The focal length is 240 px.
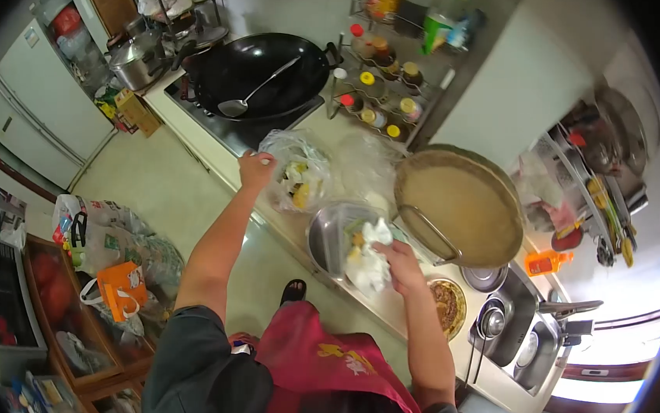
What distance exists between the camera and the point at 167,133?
158.0 cm

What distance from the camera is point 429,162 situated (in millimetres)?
457

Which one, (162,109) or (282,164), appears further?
(162,109)

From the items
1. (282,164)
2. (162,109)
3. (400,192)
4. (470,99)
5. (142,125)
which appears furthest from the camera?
(142,125)

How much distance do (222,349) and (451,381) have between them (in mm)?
396

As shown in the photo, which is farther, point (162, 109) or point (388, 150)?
point (162, 109)

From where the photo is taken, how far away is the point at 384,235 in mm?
464

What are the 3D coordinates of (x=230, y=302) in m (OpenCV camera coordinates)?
(-0.632, 0.613, 1.340)

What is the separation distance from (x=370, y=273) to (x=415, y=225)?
1.038ft

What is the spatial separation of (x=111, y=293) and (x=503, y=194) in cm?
137.3

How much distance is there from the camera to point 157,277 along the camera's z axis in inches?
44.88

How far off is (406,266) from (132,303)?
1157 millimetres

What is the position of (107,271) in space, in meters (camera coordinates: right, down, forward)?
(-1.067, 0.303, 0.736)

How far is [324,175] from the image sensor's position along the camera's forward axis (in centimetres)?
64.2

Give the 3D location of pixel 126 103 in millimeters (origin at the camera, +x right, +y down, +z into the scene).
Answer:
(-1577, -833, 1229)

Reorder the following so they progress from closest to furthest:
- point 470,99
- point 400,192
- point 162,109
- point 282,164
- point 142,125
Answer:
point 470,99 < point 400,192 < point 282,164 < point 162,109 < point 142,125

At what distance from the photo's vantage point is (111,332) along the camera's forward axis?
0.673 meters

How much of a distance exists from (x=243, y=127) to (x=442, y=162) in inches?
27.47

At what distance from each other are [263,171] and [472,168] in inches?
18.50

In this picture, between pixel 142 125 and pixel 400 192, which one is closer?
pixel 400 192

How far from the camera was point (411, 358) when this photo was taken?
373mm

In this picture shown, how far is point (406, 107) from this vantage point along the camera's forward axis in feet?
1.669

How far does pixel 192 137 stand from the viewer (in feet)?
2.752
